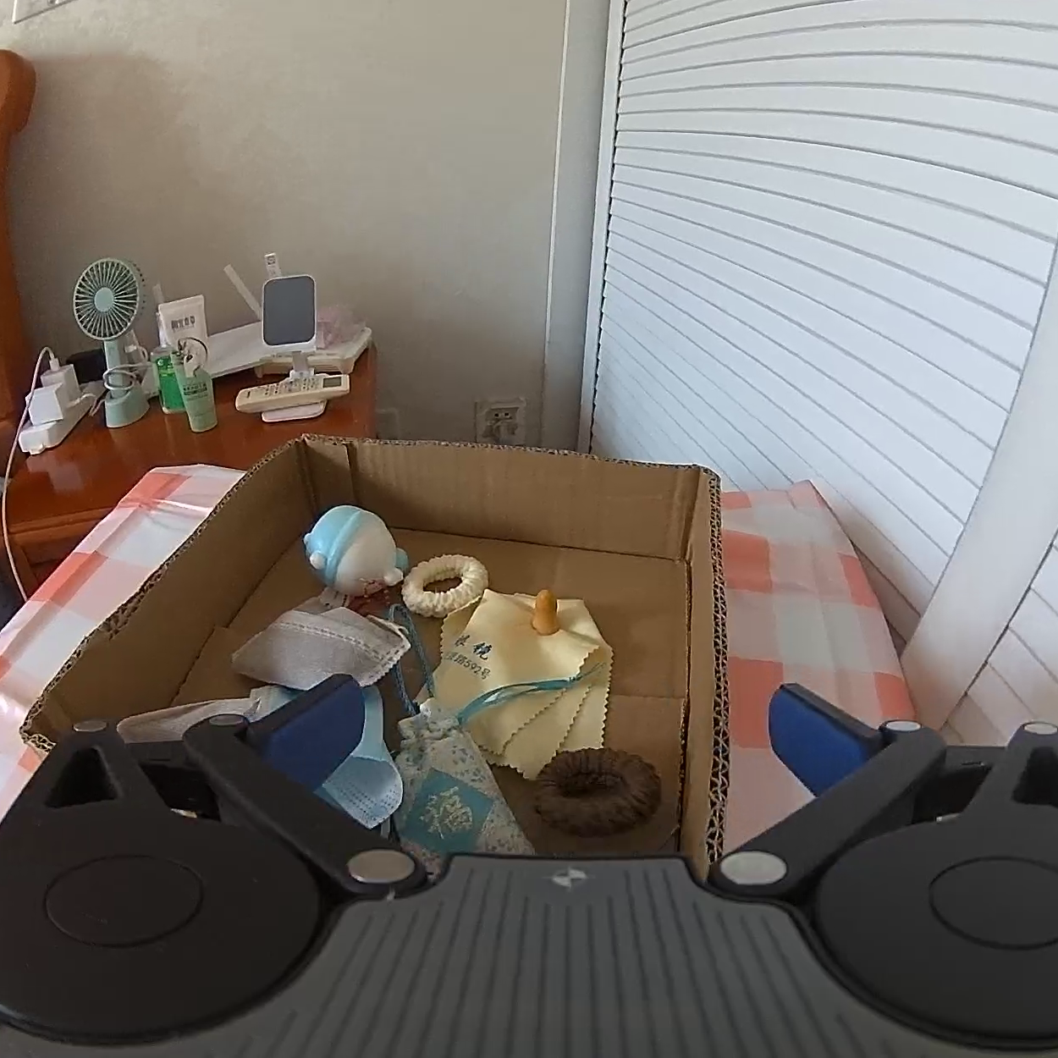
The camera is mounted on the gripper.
Which appears later when sweeping across the photo from left to right, the blue plush toy at (352, 551) or the fan at (107, 295)?
(A) the fan (B) the blue plush toy
B

Suppose a camera move to centre the blue plush toy at (352, 551) is too small. Which side of centre will the blue plush toy at (352, 551) still be on, right or left?
(A) right (B) left
B

Someone sees this photo reflected in a mirror. Which half, left or right, should they look at to find the fan at (107, 295)?
(A) right (B) left
A

For the fan at (107, 295) and the blue plush toy at (352, 551) to be equally far from the camera by moving only the blue plush toy at (352, 551), should the blue plush toy at (352, 551) go away from the camera or toward the camera?
(A) toward the camera (B) away from the camera
B

